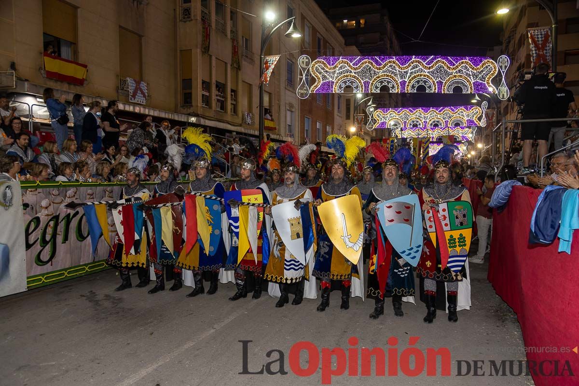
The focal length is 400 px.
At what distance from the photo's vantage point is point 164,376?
3.54m

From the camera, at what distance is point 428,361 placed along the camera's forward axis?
154 inches

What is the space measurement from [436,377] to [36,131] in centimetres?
996

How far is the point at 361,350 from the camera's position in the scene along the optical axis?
13.6 feet

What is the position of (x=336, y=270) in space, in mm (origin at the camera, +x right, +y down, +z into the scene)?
(630, 1054, 5418)

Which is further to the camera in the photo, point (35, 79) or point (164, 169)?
point (35, 79)

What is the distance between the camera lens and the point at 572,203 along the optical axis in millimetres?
2752

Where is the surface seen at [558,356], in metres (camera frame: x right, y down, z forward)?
(2.00, 1.22, 2.98)

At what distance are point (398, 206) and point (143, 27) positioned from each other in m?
13.8

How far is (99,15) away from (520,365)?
48.0 ft

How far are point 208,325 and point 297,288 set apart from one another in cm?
147

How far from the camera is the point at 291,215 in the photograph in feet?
17.9

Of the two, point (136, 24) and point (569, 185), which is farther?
point (136, 24)

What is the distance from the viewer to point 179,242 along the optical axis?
19.6ft

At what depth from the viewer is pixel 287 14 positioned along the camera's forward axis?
2591 centimetres

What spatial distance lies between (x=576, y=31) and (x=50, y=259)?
3847 centimetres

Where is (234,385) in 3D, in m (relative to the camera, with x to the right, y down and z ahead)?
(-0.47, 1.64, 3.40)

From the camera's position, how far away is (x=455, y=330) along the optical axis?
185 inches

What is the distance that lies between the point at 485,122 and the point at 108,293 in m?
20.6

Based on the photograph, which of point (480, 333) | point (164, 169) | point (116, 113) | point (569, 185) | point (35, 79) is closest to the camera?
point (569, 185)

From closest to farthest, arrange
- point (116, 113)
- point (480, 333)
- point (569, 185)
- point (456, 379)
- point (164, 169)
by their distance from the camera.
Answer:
point (569, 185) < point (456, 379) < point (480, 333) < point (164, 169) < point (116, 113)

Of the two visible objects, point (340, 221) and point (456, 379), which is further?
point (340, 221)

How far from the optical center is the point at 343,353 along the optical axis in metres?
4.05
